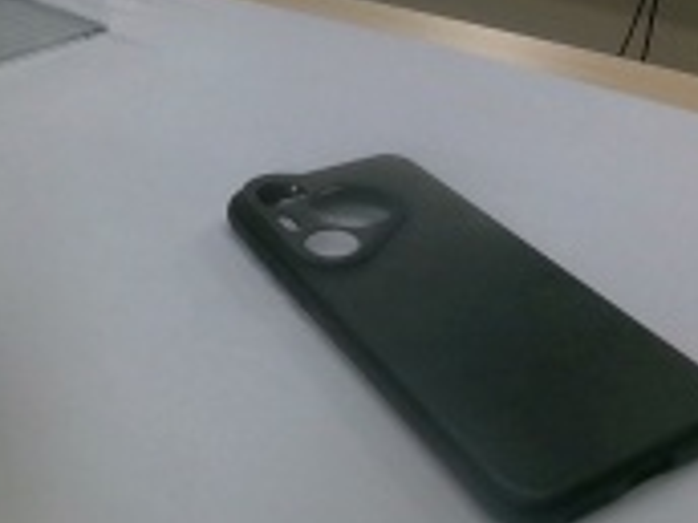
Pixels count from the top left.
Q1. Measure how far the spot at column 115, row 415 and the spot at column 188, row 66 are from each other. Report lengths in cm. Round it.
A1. 25

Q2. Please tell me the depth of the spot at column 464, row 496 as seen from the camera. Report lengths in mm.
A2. 218

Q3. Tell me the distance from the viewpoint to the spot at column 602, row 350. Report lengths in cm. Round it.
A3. 25

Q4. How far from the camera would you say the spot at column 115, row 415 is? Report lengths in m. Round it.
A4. 0.24

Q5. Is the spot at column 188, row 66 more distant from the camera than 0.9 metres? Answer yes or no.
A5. no

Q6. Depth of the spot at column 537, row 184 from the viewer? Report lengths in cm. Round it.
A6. 35

